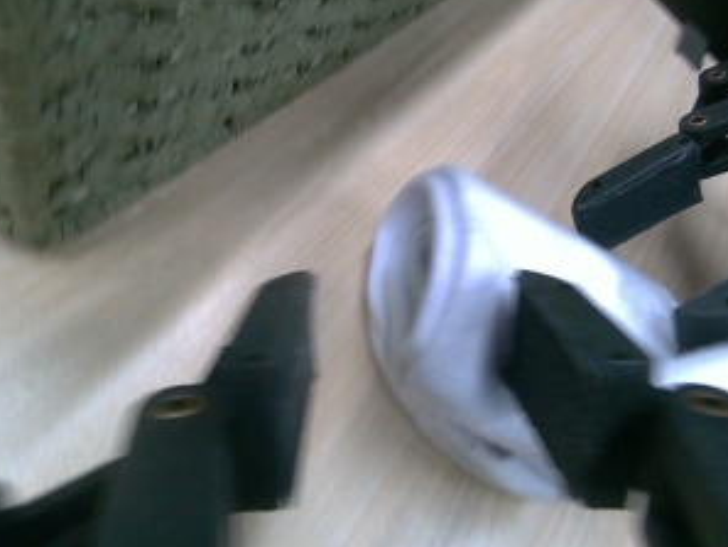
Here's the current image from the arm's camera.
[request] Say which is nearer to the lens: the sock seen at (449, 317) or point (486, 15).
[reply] sock seen at (449, 317)
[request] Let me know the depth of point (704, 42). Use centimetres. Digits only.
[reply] 35
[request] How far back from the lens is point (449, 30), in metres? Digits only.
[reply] 0.22
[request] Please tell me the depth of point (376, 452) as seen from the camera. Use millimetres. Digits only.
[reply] 131
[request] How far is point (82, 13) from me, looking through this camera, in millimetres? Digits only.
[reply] 73
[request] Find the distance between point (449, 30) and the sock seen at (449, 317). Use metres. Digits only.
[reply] 0.17
